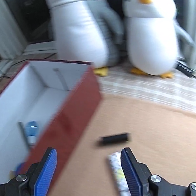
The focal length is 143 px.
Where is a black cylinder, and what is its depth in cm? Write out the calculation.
Location: (114, 138)
Endpoints: (98, 142), (129, 136)
Size in the image = √((129 − 98)² + (142 − 136)²) = 32 px
True size ≈ 5.7 cm
Depth = focal length × true size ÷ size in the image = 143 × 5.7 ÷ 32 = 25.5 cm
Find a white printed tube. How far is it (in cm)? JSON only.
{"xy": [117, 175], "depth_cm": 21.5}
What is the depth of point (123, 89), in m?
0.324
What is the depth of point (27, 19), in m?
0.472
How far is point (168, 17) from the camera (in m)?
0.201
